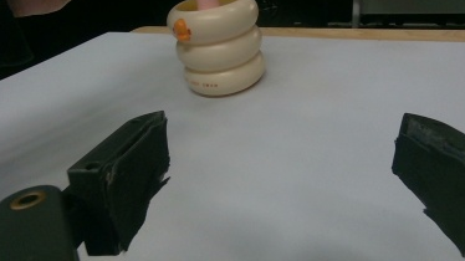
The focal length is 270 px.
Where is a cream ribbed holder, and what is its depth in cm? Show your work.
Position in the image: (215, 32)
Edge pixels: (211, 9), (229, 93)
Span in the image = √((229 − 211)² + (93 − 9)²) = 86 px
Physical span ≈ 9.1 cm
Distance from the camera = focal length × physical span / span in the image = 270 × 9.1 / 86 = 28.6 cm
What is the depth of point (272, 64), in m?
0.369
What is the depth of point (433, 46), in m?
0.339
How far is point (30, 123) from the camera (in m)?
0.336
